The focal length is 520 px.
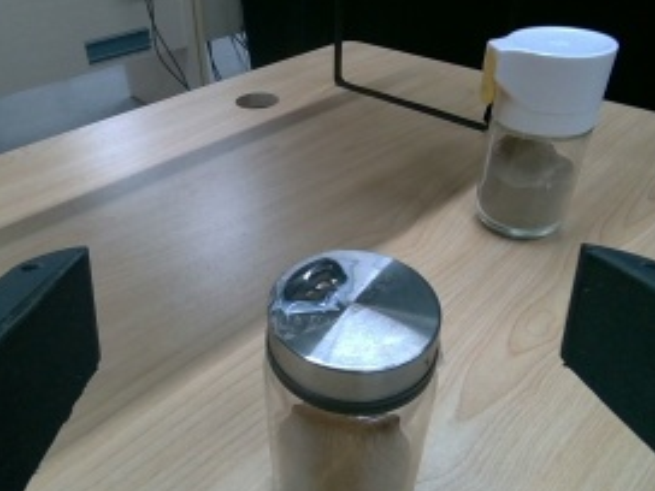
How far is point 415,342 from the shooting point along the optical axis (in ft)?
0.619

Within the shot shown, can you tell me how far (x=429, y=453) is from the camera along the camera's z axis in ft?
0.969

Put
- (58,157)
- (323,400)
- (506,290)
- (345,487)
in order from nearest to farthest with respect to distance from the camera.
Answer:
(323,400) → (345,487) → (506,290) → (58,157)

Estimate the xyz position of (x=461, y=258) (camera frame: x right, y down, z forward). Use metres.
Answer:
(0.108, 0.011, 0.445)

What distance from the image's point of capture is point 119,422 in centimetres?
30.7

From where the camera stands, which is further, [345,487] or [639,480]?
[639,480]

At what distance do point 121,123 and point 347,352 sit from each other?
0.617 m

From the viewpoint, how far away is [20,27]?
1.503 meters

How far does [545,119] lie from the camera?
0.398 metres

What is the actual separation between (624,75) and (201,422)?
1032mm

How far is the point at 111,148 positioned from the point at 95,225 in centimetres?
18.1

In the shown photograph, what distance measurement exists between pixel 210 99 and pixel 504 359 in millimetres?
580

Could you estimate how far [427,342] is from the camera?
189mm

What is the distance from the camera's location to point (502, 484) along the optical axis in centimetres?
28.2

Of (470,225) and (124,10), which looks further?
(124,10)

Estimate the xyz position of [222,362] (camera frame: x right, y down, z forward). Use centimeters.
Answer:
(-7.1, 7.9, 34.8)

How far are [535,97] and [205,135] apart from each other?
0.405 metres

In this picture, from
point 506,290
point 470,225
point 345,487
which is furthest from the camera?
point 470,225

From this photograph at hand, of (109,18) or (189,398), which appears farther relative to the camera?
(109,18)

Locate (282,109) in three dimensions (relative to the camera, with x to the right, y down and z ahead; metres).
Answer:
(-0.064, -0.191, 0.730)

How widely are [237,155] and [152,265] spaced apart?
0.221 meters

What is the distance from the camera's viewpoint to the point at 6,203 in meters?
0.516

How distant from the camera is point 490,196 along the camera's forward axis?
0.465m
